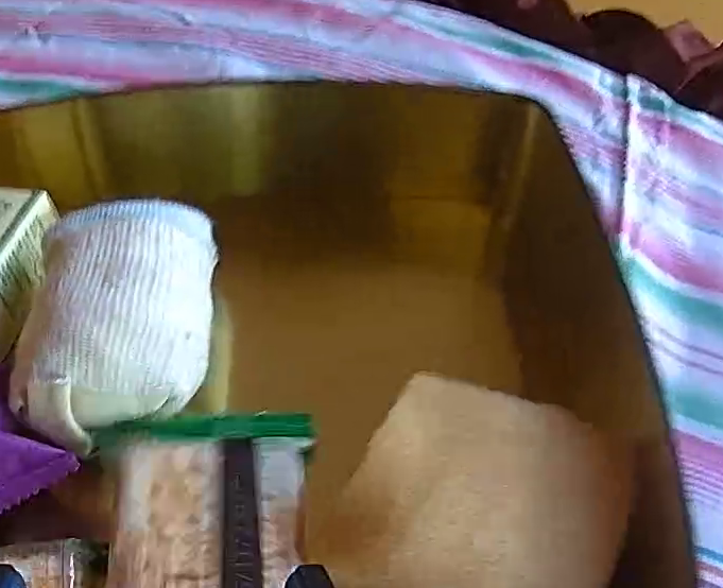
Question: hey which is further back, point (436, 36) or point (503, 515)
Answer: point (436, 36)

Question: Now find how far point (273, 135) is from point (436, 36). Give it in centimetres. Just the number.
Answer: 16.3

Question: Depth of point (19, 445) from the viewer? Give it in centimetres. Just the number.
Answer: 15.2

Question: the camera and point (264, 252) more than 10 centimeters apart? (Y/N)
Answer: Y

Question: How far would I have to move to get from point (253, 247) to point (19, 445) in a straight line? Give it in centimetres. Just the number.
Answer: 11.8

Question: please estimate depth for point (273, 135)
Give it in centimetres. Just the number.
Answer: 24.5

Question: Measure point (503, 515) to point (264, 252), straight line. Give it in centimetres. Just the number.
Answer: 13.6

